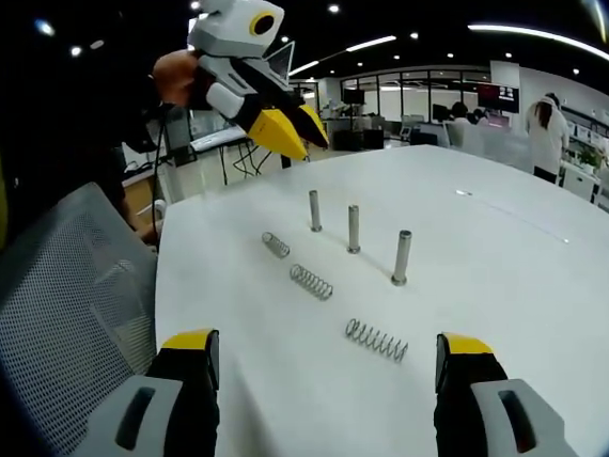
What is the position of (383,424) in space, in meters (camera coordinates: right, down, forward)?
(0.047, 0.125, 0.098)

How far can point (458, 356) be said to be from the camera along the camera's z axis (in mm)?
71

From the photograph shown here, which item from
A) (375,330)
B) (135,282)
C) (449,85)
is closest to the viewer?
(375,330)

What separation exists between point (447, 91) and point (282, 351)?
6057 mm

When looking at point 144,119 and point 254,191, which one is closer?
point 144,119

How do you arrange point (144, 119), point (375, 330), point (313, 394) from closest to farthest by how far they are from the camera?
point (313, 394) → point (375, 330) → point (144, 119)

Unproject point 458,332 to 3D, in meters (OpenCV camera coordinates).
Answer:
(0.130, 0.089, 0.145)

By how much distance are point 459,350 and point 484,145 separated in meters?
1.410

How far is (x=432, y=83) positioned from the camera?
4.055 meters

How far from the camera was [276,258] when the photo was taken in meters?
0.279

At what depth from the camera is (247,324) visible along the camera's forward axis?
0.192 meters

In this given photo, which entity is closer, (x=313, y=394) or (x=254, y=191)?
(x=313, y=394)

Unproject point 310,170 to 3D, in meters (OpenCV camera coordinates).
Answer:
(0.016, -0.170, 0.646)

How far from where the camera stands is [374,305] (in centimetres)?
19.3

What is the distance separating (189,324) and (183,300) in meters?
0.041

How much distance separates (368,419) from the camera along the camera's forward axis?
104 millimetres

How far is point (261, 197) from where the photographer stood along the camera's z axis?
1.608 ft

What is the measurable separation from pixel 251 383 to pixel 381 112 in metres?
6.456

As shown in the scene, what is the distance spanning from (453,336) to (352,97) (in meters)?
4.909

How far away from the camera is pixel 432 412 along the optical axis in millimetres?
94

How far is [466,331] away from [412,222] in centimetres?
20.3

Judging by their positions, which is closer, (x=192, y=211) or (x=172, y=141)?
(x=192, y=211)

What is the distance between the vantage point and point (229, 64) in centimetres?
15.7
